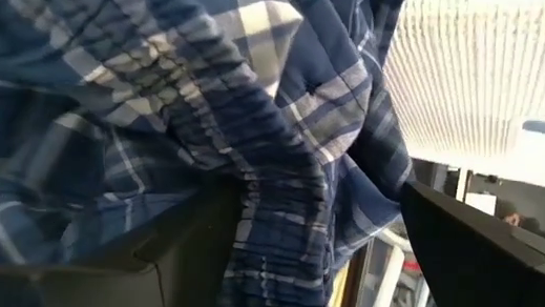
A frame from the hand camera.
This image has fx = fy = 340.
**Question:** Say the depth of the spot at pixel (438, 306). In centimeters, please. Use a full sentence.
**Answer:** Measured from the camera, the spot at pixel (438, 306) is 8.5 centimeters away.

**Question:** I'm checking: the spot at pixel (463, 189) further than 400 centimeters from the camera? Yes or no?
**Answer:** no

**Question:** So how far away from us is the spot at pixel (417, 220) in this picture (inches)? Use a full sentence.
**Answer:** The distance from the camera to the spot at pixel (417, 220) is 3.7 inches.

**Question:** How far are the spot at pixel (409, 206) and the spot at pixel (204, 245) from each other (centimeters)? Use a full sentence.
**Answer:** The real-world distance between the spot at pixel (409, 206) and the spot at pixel (204, 245) is approximately 6.0 centimeters.

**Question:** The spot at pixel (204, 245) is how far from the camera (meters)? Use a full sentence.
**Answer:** Relative to the camera, the spot at pixel (204, 245) sits at a depth of 0.077 meters.

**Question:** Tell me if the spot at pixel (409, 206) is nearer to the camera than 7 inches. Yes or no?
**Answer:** yes

